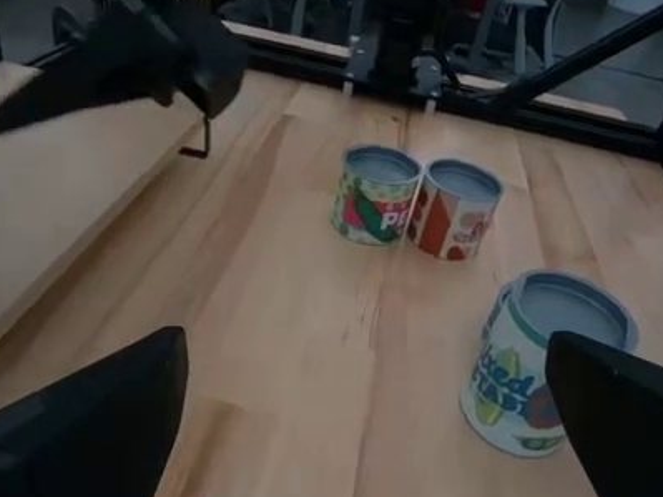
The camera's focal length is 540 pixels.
Check whether the width of the silver-topped can at (381, 170) is under 3 inches. (yes/no)
yes
How long is the silver-topped can at (381, 170) in reality? A rough figure will do. Don't use digits.
three inches
